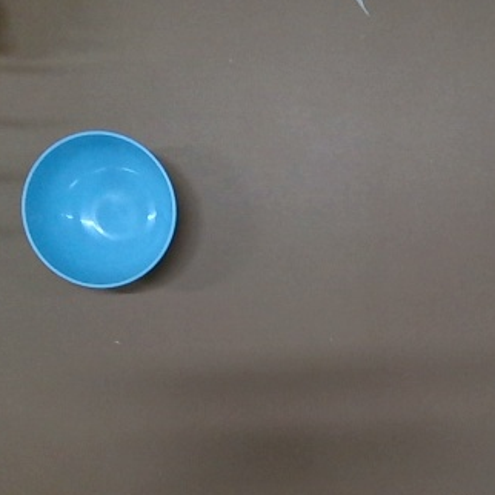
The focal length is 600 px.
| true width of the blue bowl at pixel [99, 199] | 5.3 in |
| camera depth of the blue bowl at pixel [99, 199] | 21.7 in |
